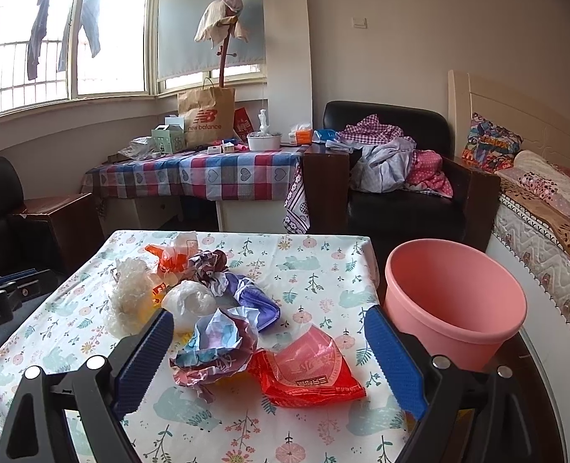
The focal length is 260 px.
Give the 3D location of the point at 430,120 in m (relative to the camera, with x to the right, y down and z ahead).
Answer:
(0.887, -0.672, 1.270)

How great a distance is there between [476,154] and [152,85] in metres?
2.405

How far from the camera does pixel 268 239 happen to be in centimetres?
45.2

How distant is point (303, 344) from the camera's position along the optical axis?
234mm

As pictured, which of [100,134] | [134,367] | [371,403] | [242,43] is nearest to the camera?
[134,367]

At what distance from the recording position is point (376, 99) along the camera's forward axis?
4.634 ft

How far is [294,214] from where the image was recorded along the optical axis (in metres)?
1.059

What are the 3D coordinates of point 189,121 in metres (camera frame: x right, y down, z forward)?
(-0.552, -0.651, 1.336)

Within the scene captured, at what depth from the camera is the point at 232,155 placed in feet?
3.529

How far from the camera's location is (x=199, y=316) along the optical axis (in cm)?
24.1

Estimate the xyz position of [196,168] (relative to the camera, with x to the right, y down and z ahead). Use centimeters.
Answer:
(-39.4, -28.7, 108.5)

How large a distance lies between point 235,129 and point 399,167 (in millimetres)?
1056

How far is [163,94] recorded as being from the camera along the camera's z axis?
1.667 m

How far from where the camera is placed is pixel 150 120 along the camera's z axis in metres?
1.708

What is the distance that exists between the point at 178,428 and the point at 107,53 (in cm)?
212.6

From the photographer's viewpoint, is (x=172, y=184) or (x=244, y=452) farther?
(x=172, y=184)

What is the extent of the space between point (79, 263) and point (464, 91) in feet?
6.857

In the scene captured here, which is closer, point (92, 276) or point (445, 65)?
point (92, 276)

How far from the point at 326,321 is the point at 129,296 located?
0.731ft

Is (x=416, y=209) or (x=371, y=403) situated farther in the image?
(x=416, y=209)

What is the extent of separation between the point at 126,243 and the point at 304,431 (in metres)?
0.470

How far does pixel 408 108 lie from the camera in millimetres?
1312

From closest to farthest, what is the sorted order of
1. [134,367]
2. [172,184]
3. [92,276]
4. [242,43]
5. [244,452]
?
[134,367] → [244,452] → [92,276] → [172,184] → [242,43]
